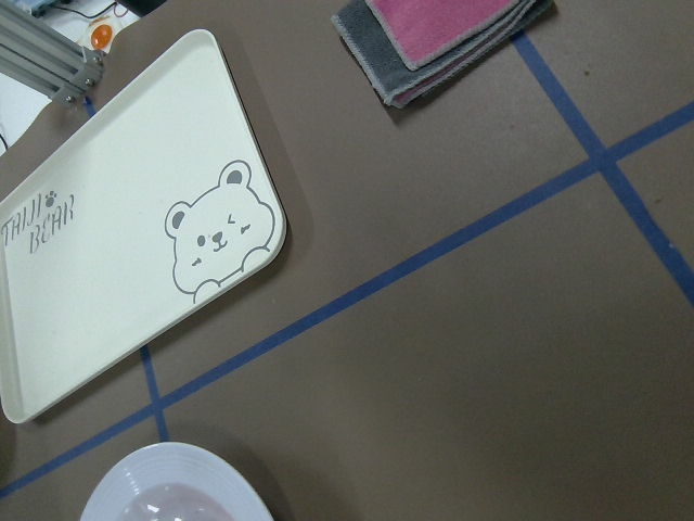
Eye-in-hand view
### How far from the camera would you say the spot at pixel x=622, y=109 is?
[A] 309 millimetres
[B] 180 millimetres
A

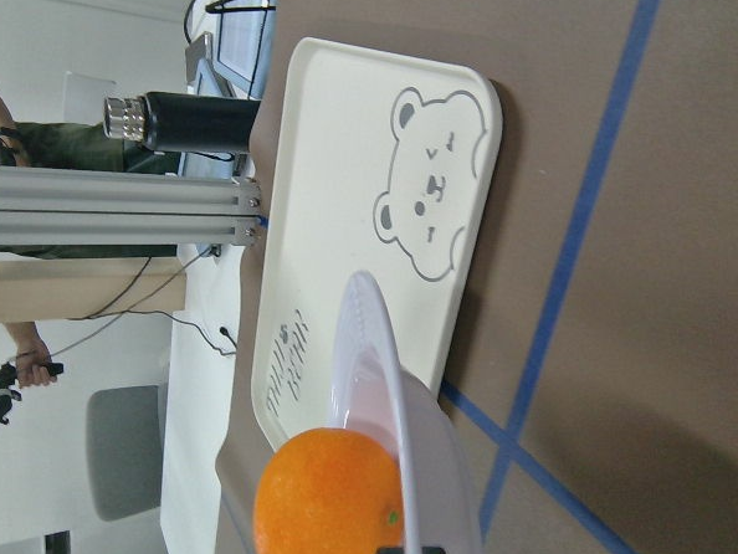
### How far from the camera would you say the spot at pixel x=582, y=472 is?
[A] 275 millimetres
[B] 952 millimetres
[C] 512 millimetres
A

